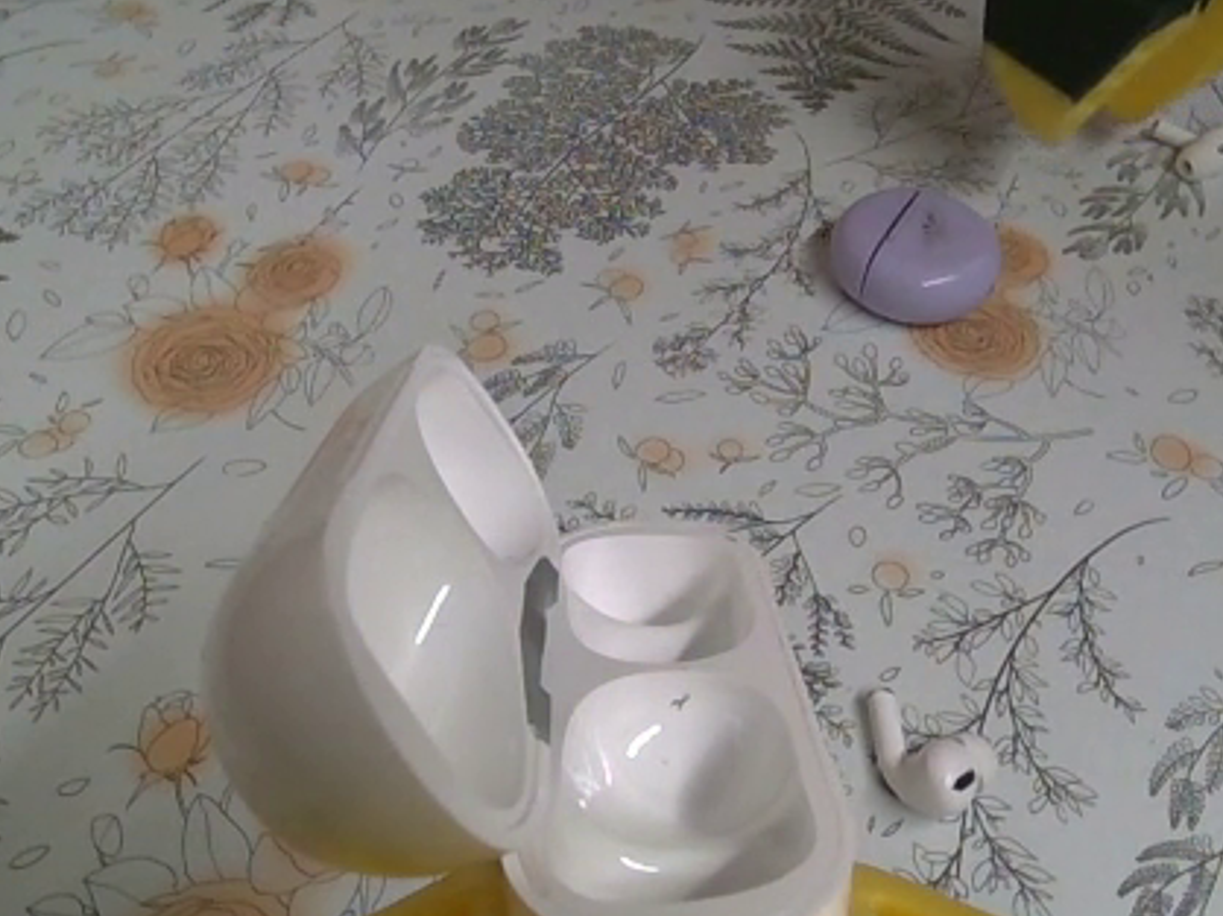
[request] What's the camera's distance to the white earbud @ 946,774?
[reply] About 9.0 inches.
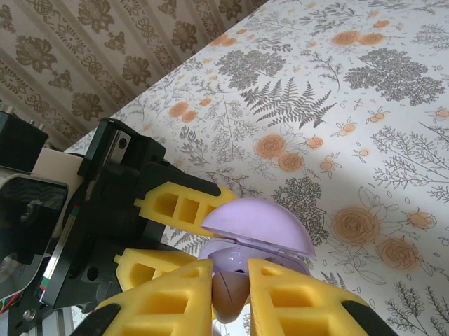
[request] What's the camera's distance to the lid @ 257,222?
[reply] About 4.0 inches.
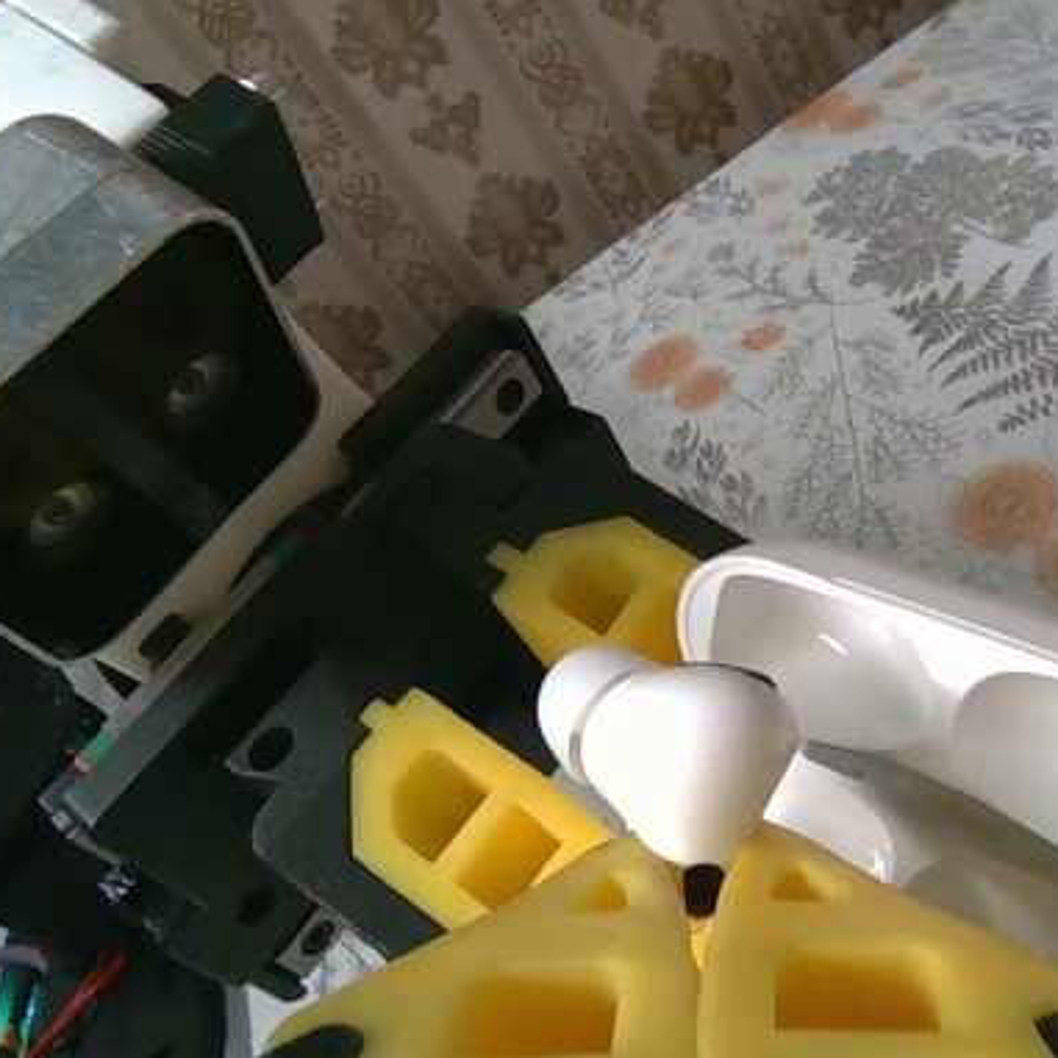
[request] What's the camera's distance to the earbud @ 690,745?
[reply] About 3.3 inches.
